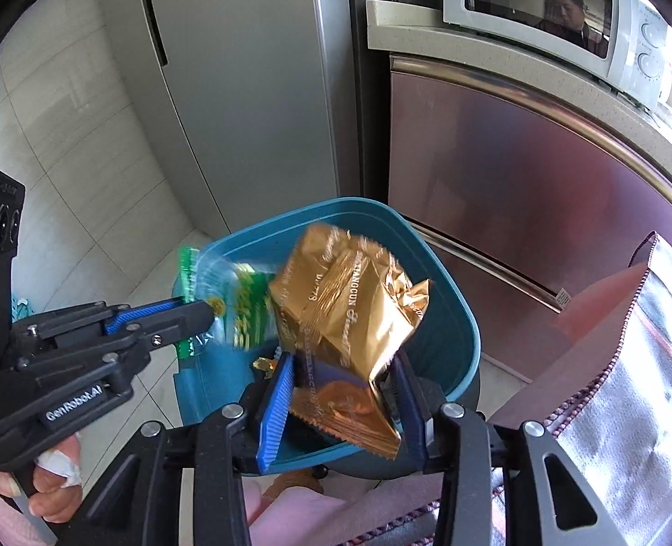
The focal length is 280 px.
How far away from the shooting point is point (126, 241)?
3.291 feet

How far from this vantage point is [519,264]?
16.99 inches

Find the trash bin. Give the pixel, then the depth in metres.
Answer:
[458,321], 0.171 metres

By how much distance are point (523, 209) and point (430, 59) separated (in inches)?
10.30

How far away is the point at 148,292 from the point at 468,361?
1404 millimetres

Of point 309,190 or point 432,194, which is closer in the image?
point 432,194

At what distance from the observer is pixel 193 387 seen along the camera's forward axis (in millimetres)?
153

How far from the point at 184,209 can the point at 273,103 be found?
0.970m

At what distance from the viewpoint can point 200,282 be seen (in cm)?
14.2

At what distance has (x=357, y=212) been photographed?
0.798 ft

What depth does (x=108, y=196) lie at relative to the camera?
0.843 m

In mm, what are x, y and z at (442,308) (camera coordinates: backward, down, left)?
(-188, 24, -76)

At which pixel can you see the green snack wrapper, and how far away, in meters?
(230, 303), 0.147 meters

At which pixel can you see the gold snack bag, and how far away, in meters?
(348, 321), 0.107 meters

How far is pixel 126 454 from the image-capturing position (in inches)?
1.87

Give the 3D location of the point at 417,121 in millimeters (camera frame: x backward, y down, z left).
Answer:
(-376, -236, -124)

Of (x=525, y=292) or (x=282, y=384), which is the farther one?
(x=525, y=292)

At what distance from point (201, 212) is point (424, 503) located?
1144 millimetres

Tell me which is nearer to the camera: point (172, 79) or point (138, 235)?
point (172, 79)

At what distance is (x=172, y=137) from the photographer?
70.1 centimetres
